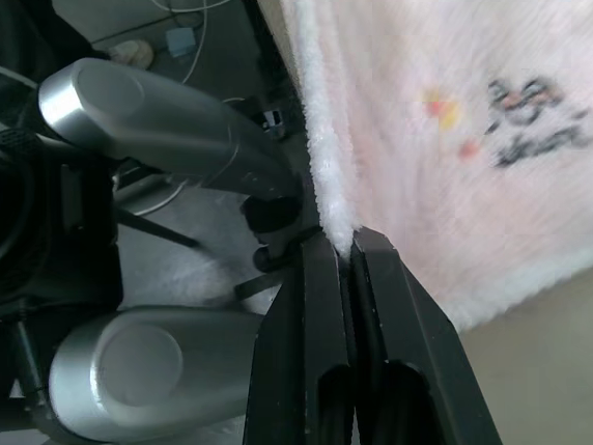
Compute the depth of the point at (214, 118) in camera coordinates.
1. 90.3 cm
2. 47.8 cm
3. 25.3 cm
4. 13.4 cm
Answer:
2
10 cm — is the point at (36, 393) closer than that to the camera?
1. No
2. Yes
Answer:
1
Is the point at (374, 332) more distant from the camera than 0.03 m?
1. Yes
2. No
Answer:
1
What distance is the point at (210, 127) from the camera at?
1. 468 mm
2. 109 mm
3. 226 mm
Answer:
1
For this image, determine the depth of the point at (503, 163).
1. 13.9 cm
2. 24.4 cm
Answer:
1
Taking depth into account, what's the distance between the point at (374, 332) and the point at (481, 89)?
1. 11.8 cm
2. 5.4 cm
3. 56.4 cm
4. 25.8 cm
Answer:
1
